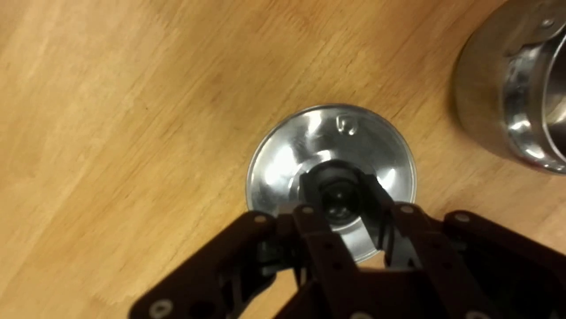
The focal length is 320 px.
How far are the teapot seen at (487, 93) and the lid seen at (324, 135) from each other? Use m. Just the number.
0.103

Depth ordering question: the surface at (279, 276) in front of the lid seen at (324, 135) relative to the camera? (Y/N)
N

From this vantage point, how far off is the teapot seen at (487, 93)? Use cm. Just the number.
19.0

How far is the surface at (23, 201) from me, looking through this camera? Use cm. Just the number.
23.0

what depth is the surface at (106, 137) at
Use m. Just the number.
0.222

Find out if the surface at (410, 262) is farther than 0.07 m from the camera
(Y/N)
Y

